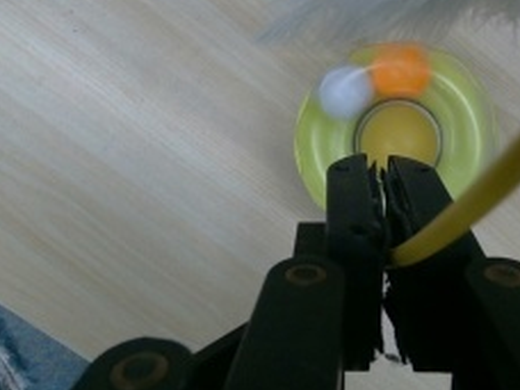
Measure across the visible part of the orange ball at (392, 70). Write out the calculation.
True size ~ 2.5 cm
Edges: (370, 70), (429, 70)
Size in the image = 429 - 370 = 59 px
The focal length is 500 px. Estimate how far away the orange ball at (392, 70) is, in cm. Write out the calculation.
Distance = focal length * true size / size in the image = 500 * 2.5 / 59 = 21.2 cm
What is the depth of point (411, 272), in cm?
7.9
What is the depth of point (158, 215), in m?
0.269
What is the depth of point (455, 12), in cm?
24.7
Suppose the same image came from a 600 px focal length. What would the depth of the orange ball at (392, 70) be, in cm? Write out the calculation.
Distance = focal length * true size / size in the image = 600 * 2.5 / 59 = 25.4 cm
